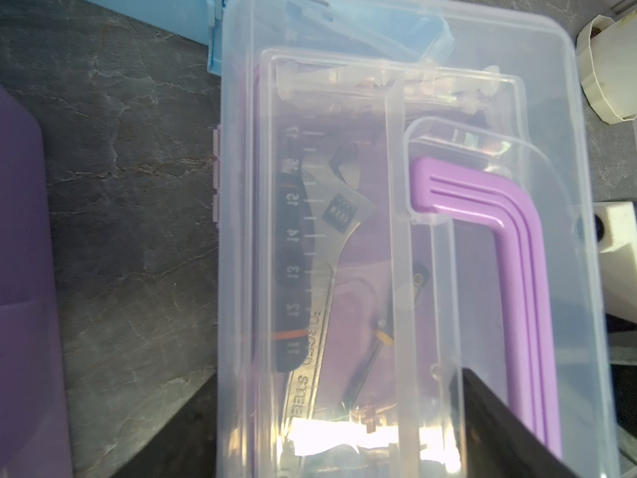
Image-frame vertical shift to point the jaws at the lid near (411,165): Up
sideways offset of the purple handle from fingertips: 49mm right
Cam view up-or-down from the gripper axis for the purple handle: Up
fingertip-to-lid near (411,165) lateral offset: 25mm right
